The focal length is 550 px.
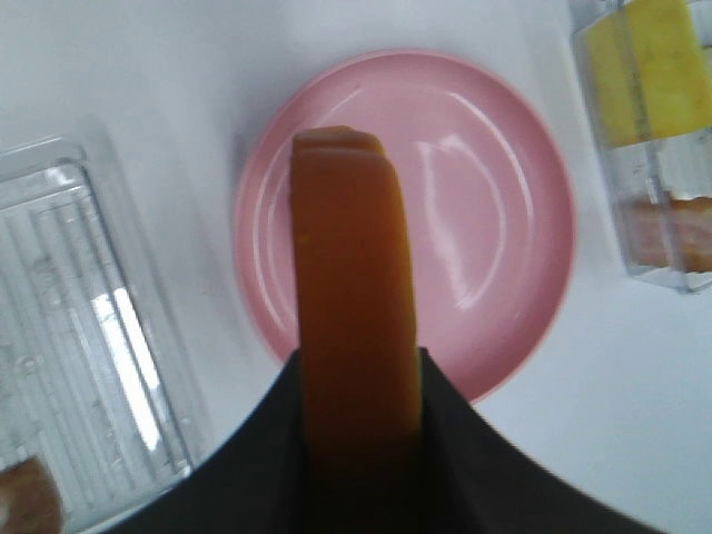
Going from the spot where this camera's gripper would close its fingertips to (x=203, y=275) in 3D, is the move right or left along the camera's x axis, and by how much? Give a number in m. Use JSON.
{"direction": "left", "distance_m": 0.085}

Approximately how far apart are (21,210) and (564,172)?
0.304m

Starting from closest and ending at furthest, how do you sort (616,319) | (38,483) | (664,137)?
(38,483)
(664,137)
(616,319)

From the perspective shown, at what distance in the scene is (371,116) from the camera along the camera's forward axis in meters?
0.329

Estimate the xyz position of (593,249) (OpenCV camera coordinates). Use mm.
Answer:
(166, 5, 382)

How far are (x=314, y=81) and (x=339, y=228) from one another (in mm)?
231

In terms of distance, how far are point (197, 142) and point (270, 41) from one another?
7.3cm

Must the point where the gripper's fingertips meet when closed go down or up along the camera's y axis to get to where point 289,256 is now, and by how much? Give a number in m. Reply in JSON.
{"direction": "up", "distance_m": 0.024}

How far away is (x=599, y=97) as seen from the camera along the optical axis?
1.207ft

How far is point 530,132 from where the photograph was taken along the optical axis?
0.335 metres

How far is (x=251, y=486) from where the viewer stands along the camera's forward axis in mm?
70

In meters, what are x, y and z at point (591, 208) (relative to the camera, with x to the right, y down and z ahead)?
(0.164, -0.023, 0.381)

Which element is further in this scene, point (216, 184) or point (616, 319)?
point (616, 319)

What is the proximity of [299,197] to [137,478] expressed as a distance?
280 mm

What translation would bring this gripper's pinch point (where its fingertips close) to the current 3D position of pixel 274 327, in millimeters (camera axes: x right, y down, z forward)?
(-44, 16, 184)

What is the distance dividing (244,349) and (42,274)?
0.112 m

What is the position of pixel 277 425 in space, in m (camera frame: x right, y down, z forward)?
(-0.012, 0.028, 0.086)

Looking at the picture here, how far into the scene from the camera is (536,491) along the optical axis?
0.220ft

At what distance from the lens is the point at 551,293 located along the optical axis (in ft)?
1.123

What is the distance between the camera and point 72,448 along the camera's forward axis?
29.3 centimetres

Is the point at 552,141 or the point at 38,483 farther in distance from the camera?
the point at 552,141

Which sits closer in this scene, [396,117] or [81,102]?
[81,102]

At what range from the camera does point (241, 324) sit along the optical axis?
31.7 cm

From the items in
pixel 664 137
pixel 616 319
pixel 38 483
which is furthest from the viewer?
pixel 616 319

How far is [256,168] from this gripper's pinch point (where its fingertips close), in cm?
19.8

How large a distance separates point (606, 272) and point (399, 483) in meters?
0.349

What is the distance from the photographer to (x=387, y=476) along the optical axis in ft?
0.267
